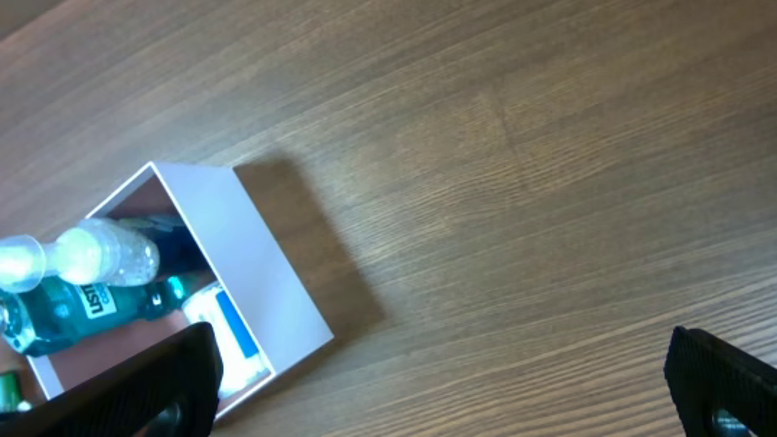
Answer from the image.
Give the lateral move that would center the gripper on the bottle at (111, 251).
Left 255 mm.

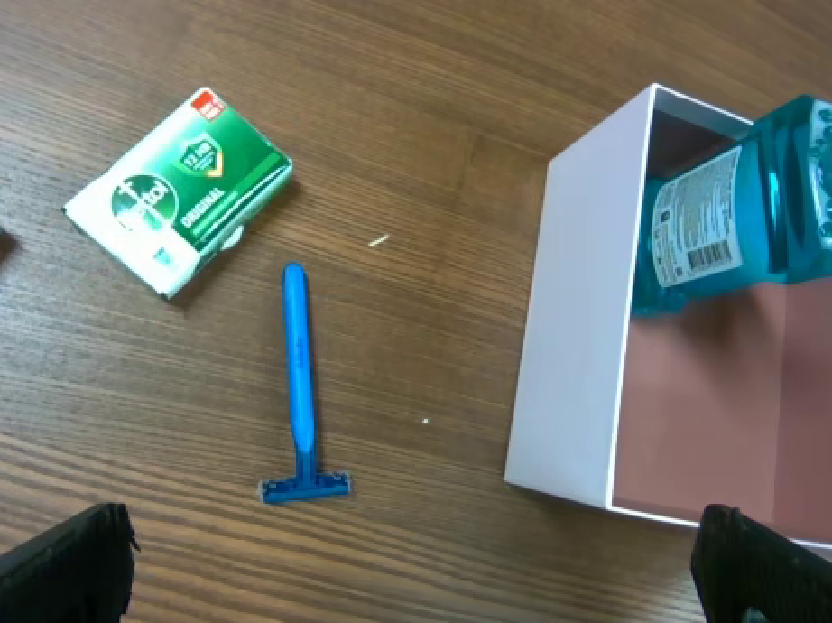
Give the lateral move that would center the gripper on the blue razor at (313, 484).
Left 48 mm.

